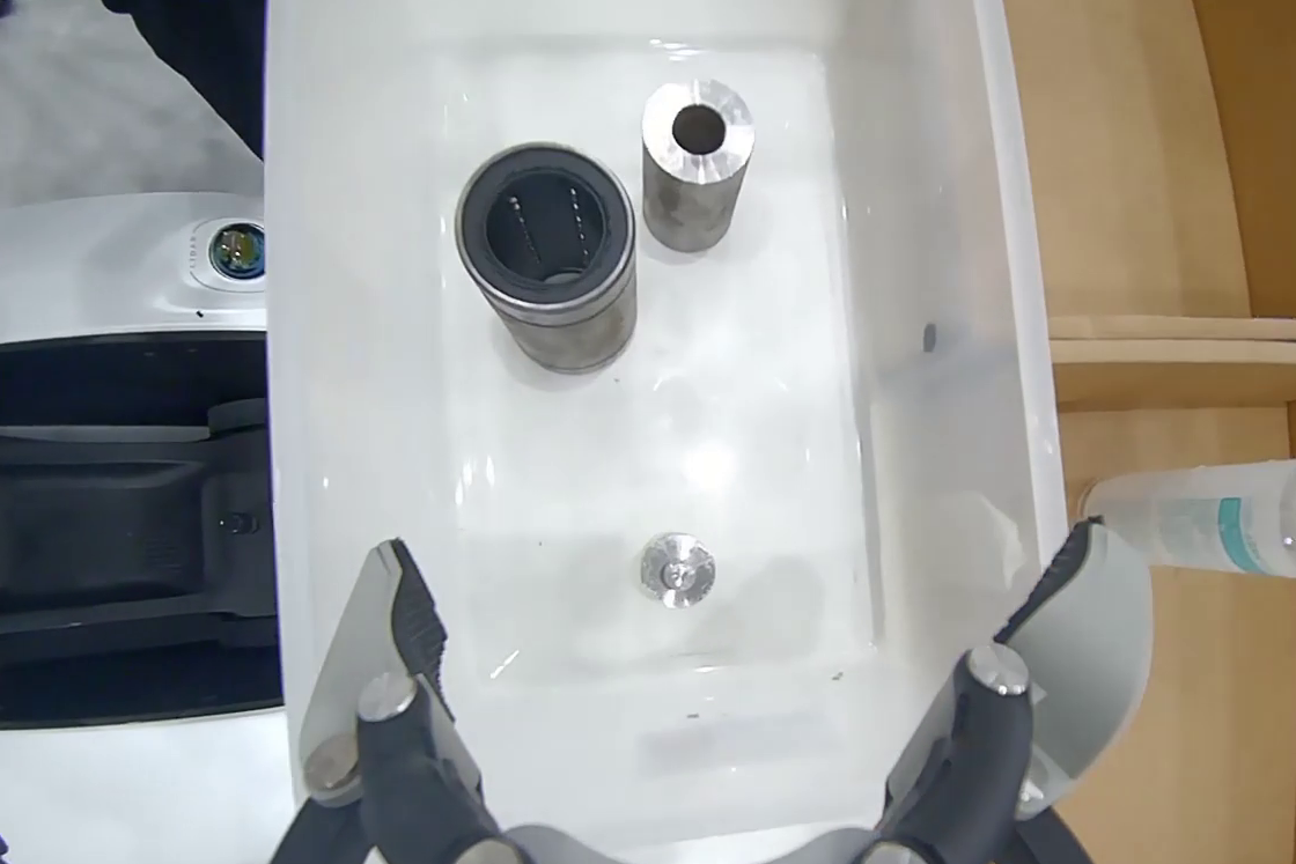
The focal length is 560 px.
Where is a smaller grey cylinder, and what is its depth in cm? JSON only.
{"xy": [697, 126], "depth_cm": 18.3}
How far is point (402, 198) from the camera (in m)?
0.213
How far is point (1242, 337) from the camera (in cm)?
18.5
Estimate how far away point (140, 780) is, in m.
0.408
